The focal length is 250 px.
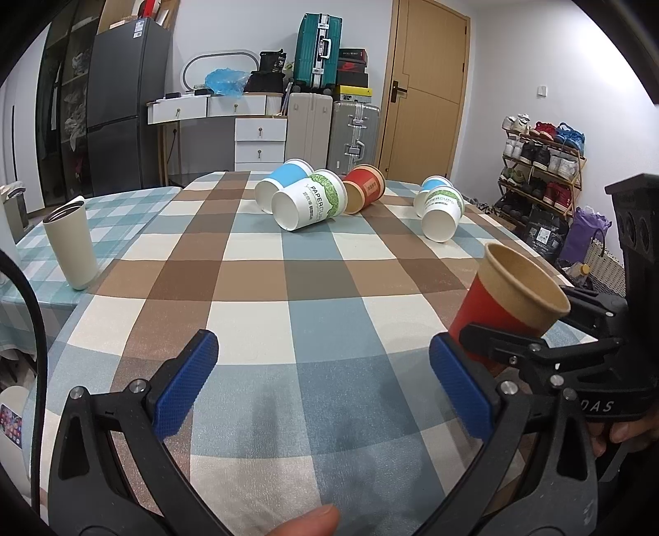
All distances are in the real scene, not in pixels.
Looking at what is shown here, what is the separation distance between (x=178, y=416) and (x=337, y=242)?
10.52 inches

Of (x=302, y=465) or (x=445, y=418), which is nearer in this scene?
(x=302, y=465)

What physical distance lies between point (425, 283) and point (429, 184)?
262 mm

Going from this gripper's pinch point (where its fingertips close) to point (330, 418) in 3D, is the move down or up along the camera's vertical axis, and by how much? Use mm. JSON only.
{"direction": "down", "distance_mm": 58}

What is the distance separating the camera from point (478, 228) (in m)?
0.438

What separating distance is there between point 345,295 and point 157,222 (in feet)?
0.962

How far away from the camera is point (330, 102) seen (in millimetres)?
1473

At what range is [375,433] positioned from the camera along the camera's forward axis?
11.9cm

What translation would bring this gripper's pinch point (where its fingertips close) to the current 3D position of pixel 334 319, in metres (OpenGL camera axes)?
(0.009, -0.014, -0.069)

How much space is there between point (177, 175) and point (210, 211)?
1.978 metres

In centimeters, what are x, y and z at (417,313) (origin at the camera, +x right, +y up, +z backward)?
(8.5, -4.9, -21.3)

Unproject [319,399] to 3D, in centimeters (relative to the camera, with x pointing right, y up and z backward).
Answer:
(-0.2, -8.5, -13.8)

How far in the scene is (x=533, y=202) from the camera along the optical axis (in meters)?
1.282

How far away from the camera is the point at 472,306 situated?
0.131m

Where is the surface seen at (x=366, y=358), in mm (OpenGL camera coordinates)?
(31, -70, -169)

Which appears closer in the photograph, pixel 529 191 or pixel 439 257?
pixel 439 257

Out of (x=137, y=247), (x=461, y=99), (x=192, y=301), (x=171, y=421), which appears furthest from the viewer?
(x=461, y=99)

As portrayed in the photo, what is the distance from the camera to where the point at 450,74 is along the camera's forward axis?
1846mm

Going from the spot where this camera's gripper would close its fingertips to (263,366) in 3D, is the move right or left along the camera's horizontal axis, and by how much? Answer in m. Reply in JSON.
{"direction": "left", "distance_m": 0.039}

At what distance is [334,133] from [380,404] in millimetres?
1749

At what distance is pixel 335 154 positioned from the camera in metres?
1.675

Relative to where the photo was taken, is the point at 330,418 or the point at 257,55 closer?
the point at 330,418

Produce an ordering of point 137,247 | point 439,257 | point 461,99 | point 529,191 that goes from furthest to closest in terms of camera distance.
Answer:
1. point 461,99
2. point 529,191
3. point 439,257
4. point 137,247

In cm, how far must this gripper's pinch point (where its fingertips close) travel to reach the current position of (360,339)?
6.6

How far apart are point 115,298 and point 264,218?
0.230 meters

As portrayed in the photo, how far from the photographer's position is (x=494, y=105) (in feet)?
5.497

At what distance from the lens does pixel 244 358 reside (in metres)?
0.156
